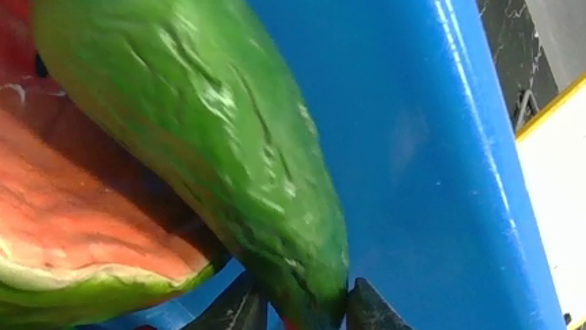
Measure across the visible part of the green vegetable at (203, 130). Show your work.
Actual size ≈ 2.6 cm
Opposite edges: (150, 169), (289, 69)
Size in pixels = √((289 - 150)² + (169 - 69)²) = 171 px
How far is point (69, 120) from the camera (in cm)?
9.6
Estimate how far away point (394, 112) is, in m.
0.110
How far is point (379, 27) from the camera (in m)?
0.097
